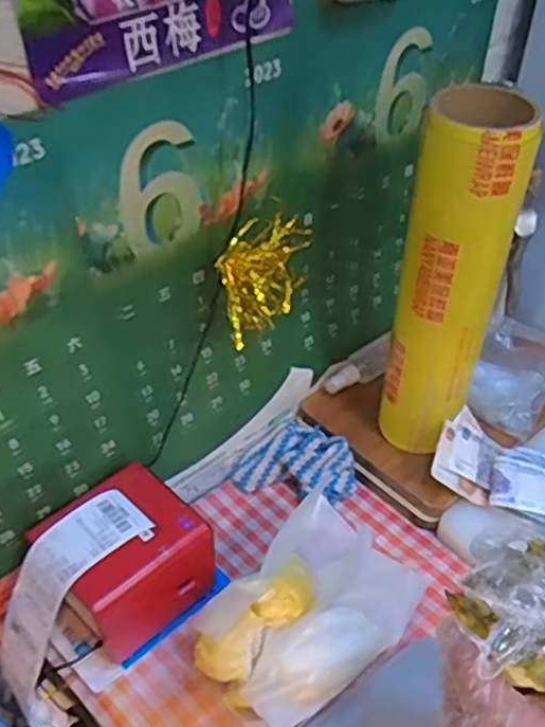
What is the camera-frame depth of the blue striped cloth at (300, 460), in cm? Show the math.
Opposite edges: (232, 468), (356, 484)
Physical span across the view ≈ 14.2 cm
Apparent span = √((356 - 232)² + (484 - 468)²) = 125 px
Focal length ≈ 720 px
Depth = focal length × physical span / apparent span = 720 × 14.2 / 125 = 81.8 cm
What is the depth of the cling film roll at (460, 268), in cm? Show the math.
Opposite edges: (495, 84), (394, 446)
Physical span across the view ≈ 36.1 cm
Apparent span = √((495 - 394)² + (446 - 84)²) = 376 px
Depth = focal length × physical span / apparent span = 720 × 36.1 / 376 = 69.1 cm
